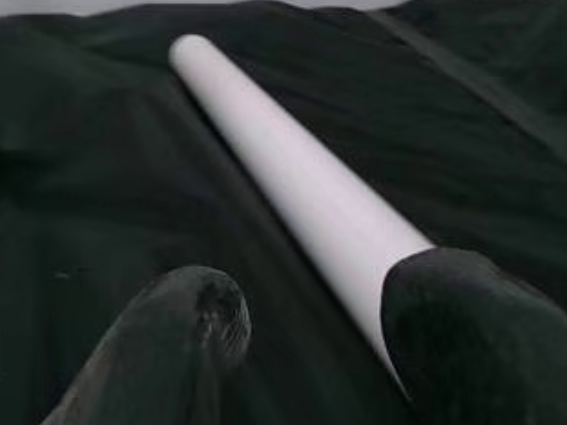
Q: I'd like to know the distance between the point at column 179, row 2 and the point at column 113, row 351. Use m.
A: approx. 0.465 m
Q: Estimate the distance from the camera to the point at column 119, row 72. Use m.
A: approx. 0.441 m
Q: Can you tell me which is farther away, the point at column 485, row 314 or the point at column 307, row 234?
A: the point at column 307, row 234
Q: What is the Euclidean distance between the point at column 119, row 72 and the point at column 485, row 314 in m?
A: approx. 0.397 m
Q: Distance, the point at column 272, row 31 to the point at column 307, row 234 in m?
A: approx. 0.289 m
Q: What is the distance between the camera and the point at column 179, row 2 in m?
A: approx. 0.507 m
